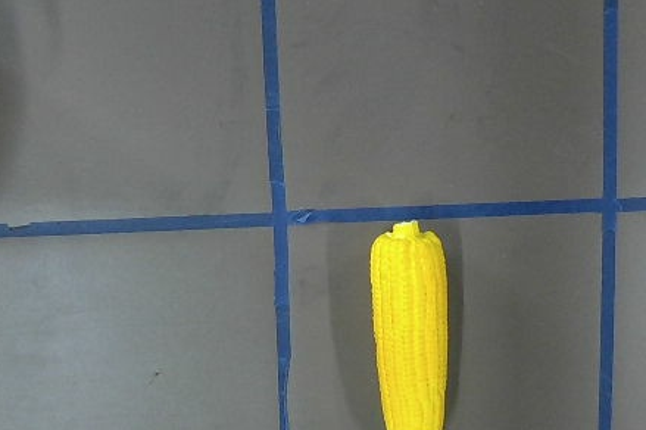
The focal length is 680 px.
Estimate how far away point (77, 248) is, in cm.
48.0
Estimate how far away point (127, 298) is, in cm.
48.5
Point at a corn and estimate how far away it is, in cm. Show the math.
Location: (406, 256)
Edges: (377, 354), (446, 354)
Size in the image = 446 - 377 = 69 px
Real size ≈ 4.7 cm
Depth = focal length * real size / size in the image = 680 * 4.7 / 69 = 46.3 cm
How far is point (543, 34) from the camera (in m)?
0.471
